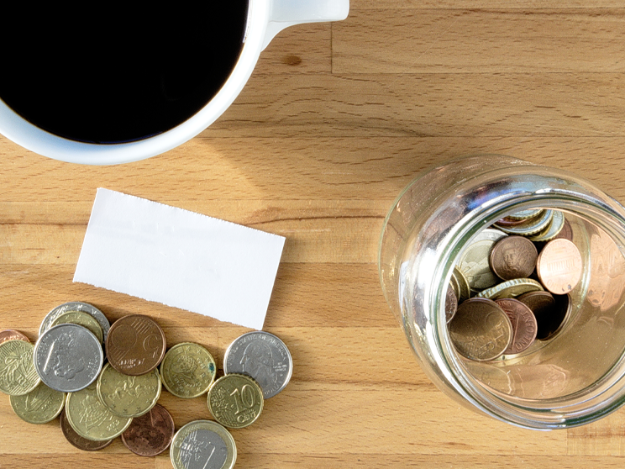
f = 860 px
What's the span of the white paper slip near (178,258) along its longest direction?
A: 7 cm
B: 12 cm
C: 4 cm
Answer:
A: 7 cm
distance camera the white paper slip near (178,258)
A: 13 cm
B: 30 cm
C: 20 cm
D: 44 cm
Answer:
B: 30 cm
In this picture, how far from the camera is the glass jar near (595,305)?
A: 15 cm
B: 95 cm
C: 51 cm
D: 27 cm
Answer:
D: 27 cm
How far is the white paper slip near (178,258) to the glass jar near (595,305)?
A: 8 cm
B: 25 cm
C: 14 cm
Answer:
C: 14 cm
